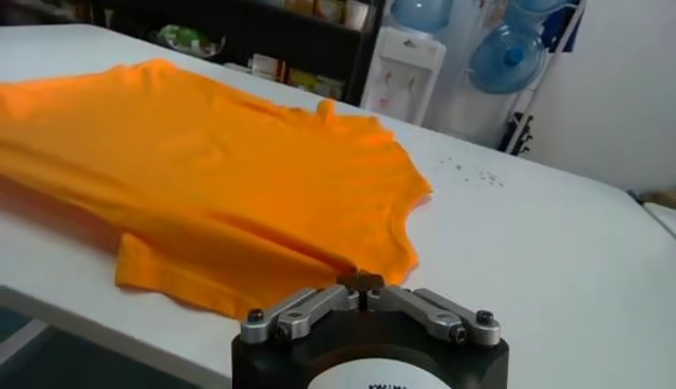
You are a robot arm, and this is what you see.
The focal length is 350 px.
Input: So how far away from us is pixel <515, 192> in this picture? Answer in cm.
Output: About 53.7 centimeters
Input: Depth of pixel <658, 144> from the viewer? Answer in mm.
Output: About 1761 millimeters
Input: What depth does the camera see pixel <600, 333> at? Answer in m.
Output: About 0.314 meters
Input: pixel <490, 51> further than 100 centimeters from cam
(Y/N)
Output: Y
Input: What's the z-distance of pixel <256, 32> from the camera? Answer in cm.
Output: About 193.9 centimeters
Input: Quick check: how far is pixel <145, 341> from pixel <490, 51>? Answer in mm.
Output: About 1592 millimeters
